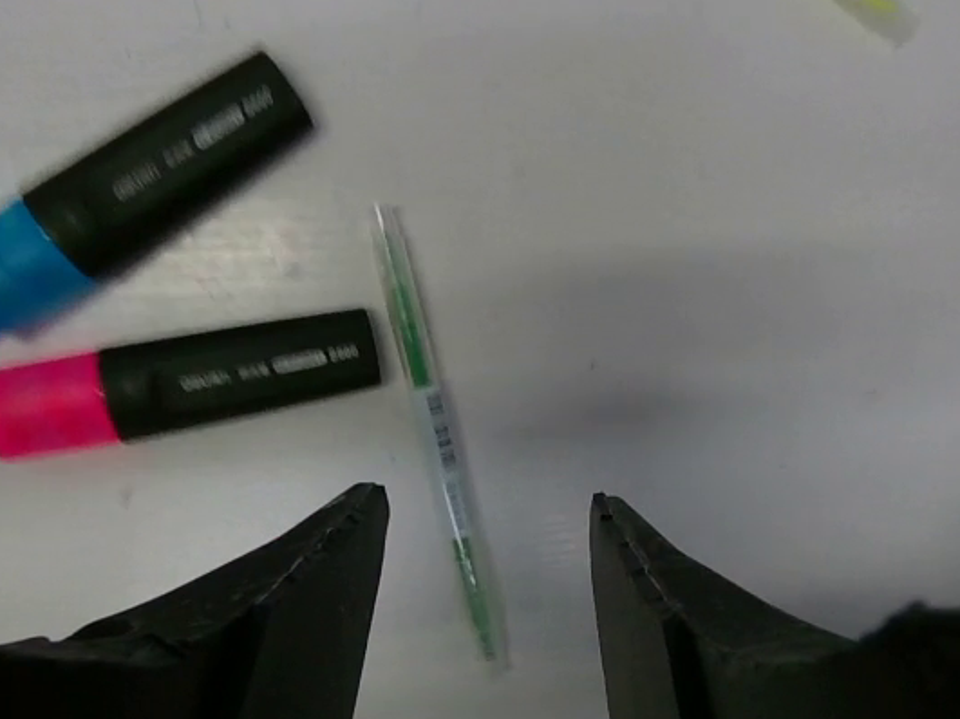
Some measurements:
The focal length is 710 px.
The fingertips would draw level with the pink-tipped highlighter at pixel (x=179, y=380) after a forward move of 2 inches.
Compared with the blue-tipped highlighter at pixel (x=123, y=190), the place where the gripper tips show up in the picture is lower.
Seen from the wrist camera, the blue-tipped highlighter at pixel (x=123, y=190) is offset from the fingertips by 4 inches left.
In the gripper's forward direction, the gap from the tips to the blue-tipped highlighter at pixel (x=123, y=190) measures 3 inches.
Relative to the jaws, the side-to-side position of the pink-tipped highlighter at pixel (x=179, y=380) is 3 inches left.
